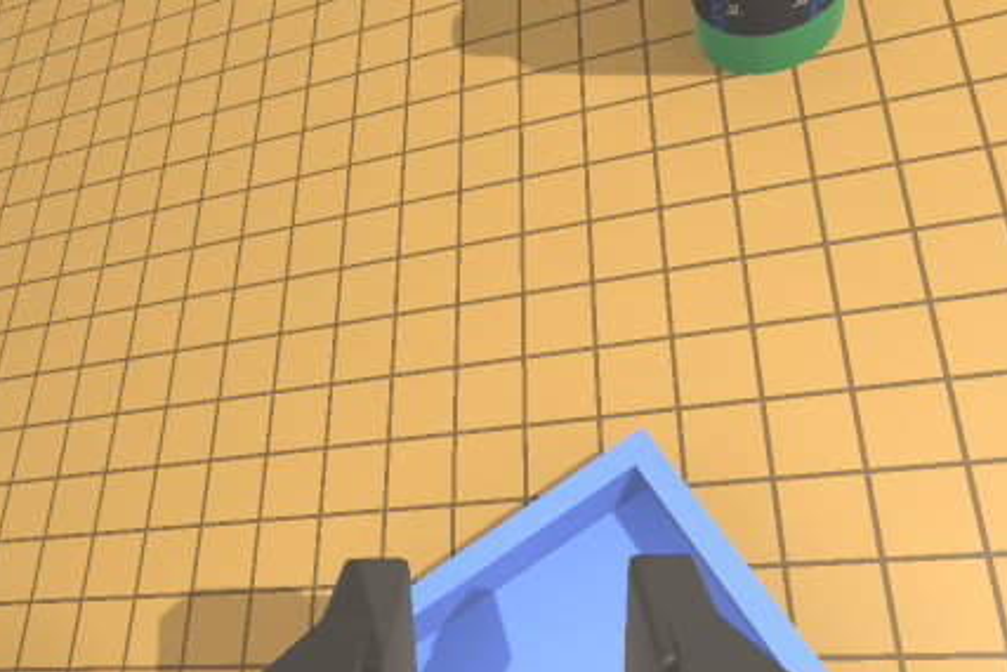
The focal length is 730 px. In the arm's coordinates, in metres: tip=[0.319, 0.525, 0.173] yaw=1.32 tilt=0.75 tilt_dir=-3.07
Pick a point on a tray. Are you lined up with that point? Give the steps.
Tray: pixel (555, 663)
Going straight down, the gripper lands at: (617, 648)
Error right in the image: about -0.016 m
Error up in the image: about -0.003 m
Image right, in the arm's axes = (cos(yaw), sin(yaw)) = (cos(1.32), sin(1.32)) = (0.248, 0.969)
Image up, in the arm's axes = (-sin(yaw), cos(yaw)) = (-0.969, 0.248)
Move = error right * image right + error up * image up = -0.016 * (0.248, 0.969) + (-0.003) * (-0.969, 0.248) = (-0.001, -0.016) m
New position = tip + move = (0.319, 0.525) + (-0.001, -0.016) = (0.318, 0.509) m
Distance to move = sqrt((-0.001)^2 + (-0.016)^2) = 0.016 m
Lined up (within 0.02 m)? 0.016 < 0.02, so yes
